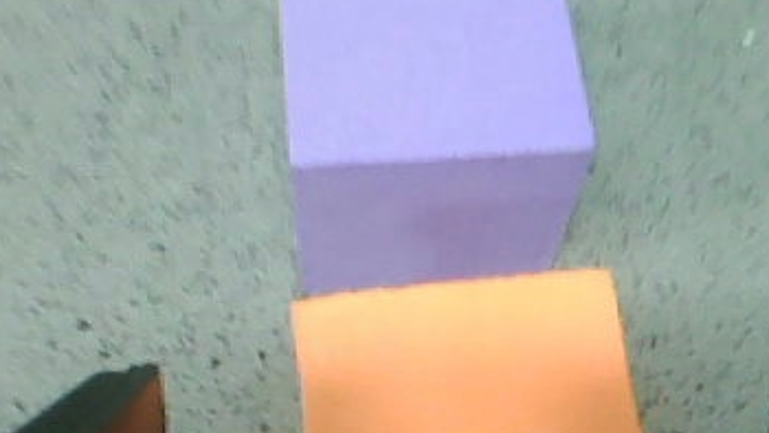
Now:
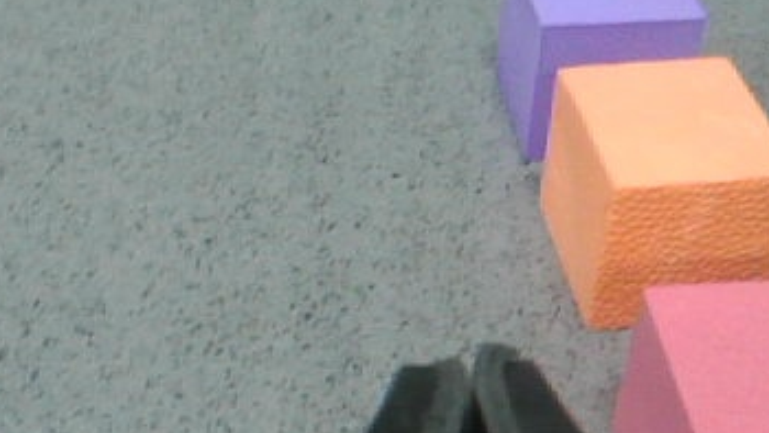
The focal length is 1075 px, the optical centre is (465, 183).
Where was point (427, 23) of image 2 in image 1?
out of view
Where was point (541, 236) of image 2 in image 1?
out of view
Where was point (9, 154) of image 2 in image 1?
out of view
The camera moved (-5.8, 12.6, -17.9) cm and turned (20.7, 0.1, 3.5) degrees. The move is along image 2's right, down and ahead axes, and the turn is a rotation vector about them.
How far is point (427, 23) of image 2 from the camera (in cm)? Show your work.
Match in image 1: out of view, so can't triangulate
Depth: about 48.1 cm
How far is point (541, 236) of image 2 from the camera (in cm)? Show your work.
Match in image 1: out of view, so can't triangulate
Depth: about 37.7 cm
